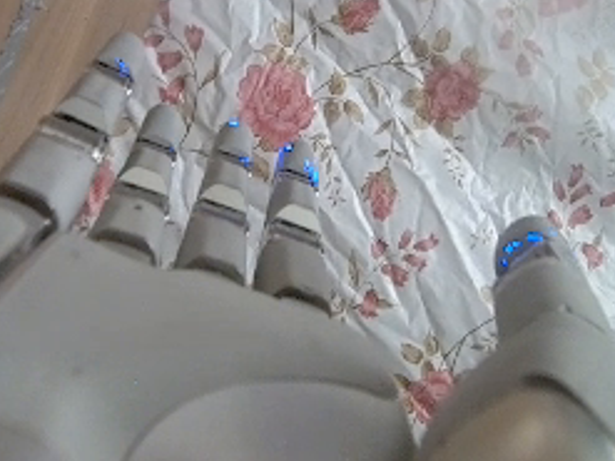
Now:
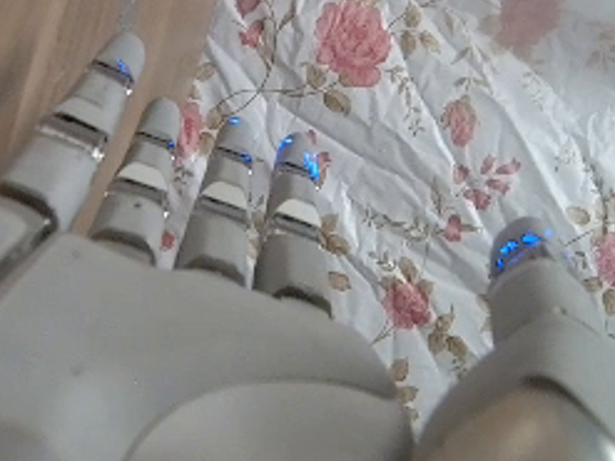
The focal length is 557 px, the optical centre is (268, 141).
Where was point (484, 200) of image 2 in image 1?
[401, 276]
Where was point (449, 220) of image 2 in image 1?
[366, 295]
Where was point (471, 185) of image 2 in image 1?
[389, 260]
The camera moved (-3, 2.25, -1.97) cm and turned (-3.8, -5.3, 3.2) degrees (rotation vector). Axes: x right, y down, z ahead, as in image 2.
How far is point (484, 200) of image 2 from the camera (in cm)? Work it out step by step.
In image 1: (401, 276)
Lens distortion: small, but non-square pixels can throw off triangulation
Depth ≈ 55.3 cm
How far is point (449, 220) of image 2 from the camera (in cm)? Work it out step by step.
In image 1: (366, 295)
Lens distortion: small, but non-square pixels can throw off triangulation
Depth ≈ 55.6 cm
